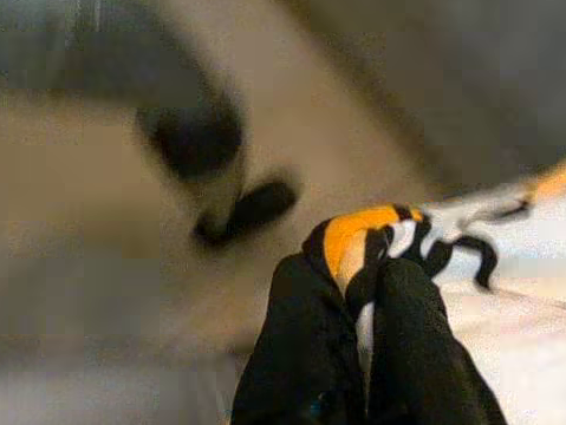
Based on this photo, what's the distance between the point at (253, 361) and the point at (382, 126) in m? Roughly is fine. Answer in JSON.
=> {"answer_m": 0.81}
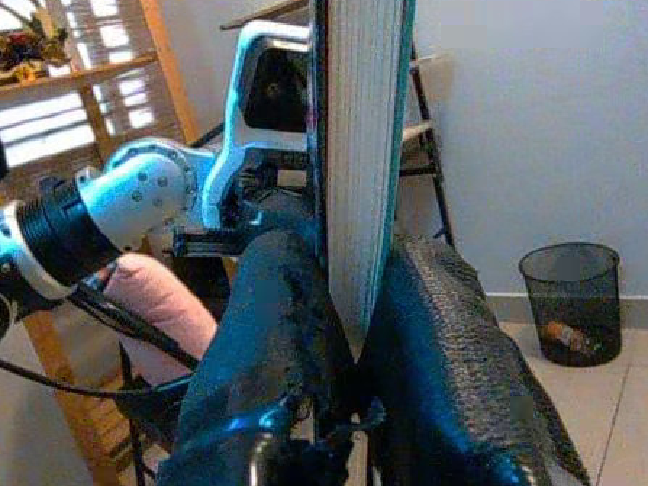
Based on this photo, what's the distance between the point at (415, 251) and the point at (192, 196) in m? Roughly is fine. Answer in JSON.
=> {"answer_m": 0.27}
